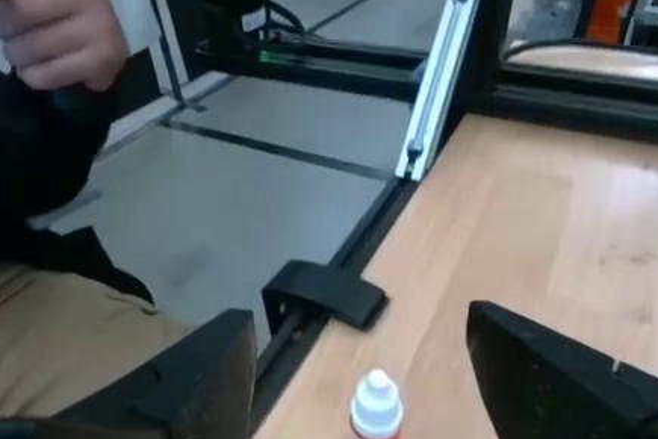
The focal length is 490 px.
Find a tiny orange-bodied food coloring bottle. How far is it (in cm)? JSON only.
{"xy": [377, 401], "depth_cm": 16.2}
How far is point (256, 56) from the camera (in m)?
0.481
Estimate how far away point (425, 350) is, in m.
0.225
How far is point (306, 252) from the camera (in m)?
1.480
